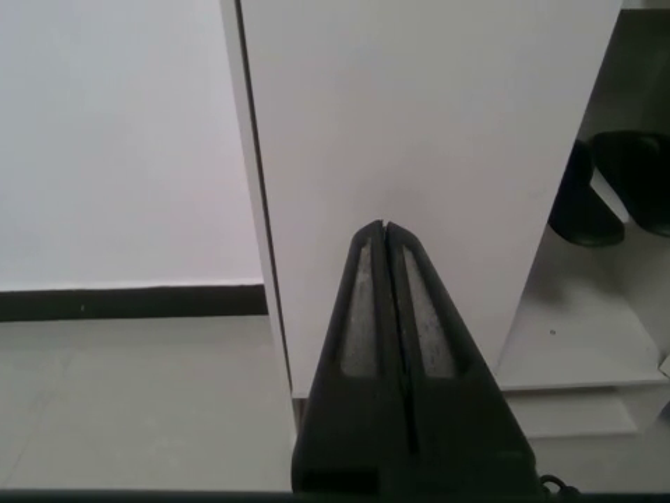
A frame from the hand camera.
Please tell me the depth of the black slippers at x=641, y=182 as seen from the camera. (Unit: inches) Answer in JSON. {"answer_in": 18.8}
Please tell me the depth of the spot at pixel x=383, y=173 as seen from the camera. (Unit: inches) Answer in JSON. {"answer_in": 13.3}
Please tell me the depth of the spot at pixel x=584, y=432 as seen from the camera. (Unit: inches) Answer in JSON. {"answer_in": 24.4}
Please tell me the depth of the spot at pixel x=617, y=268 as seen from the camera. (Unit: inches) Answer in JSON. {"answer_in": 25.6}
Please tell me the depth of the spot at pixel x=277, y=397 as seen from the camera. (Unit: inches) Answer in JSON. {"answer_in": 26.4}
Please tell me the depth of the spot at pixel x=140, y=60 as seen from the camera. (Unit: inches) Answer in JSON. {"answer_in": 21.2}
